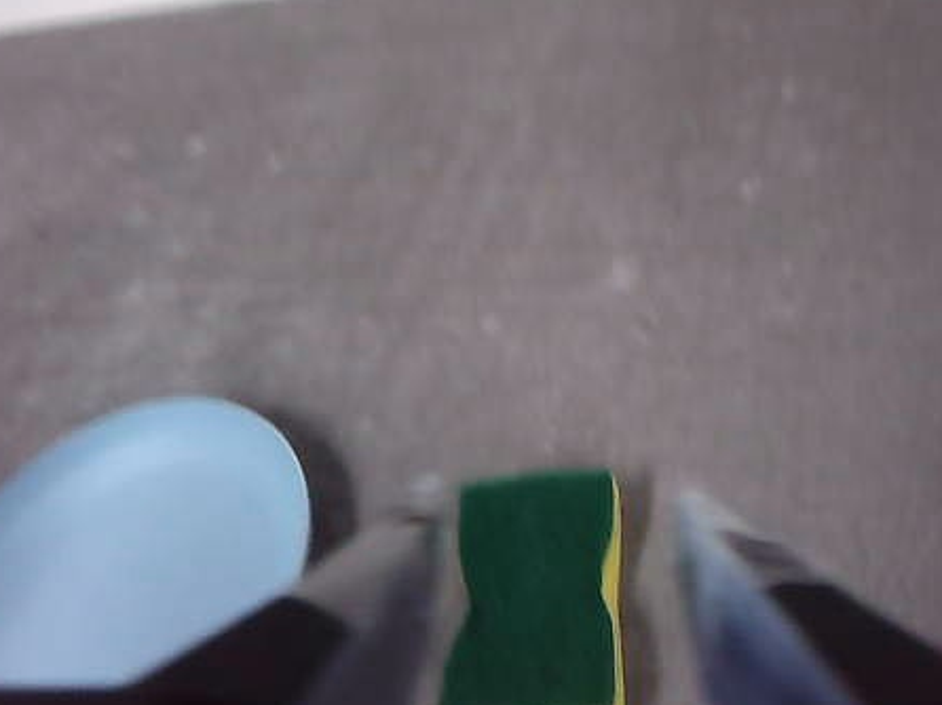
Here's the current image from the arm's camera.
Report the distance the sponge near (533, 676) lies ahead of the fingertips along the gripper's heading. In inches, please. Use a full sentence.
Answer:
The remaining forward travel before the fingers are even with the sponge near (533, 676) is 6.6 in.
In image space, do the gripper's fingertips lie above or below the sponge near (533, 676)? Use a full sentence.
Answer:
The gripper's fingertips appear above the sponge near (533, 676) in the 2D image.
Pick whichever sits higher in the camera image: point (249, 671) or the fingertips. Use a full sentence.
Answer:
The fingertips are higher in the camera image.
